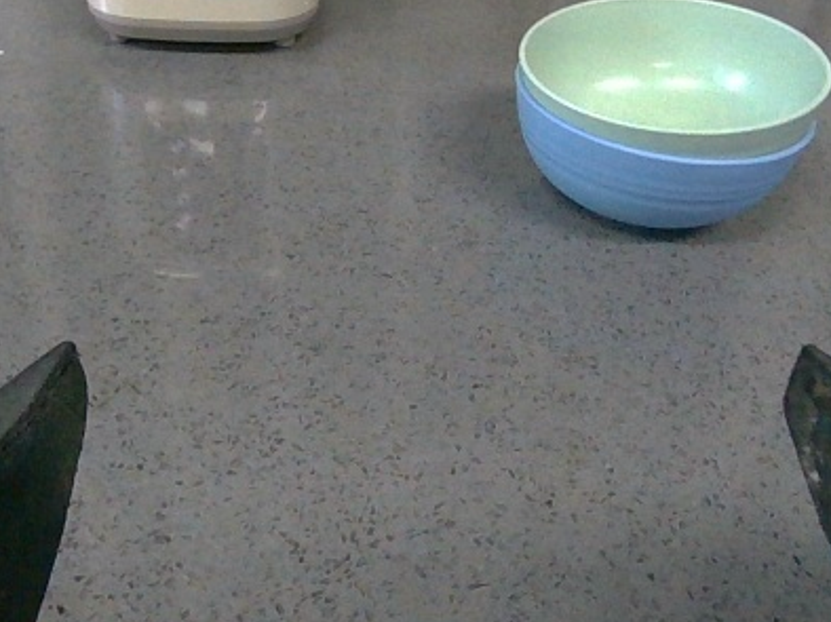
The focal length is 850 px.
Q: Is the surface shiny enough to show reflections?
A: Yes, there are reflections visible on the surface.
Q: Going 140 millimeters along the direction the fingers point: short of the stacked green bowl seen at x=673, y=72 still?
A: Yes.
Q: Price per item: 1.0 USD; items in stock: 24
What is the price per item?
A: 1.0 USD
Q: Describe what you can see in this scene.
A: A speckled grey surface fills most of the view, with a pale green bowl nested in a blue one at the upper right. The base of a cream-coloured object shows at the top left. Dark gripper fingers come in at the left and right edges.
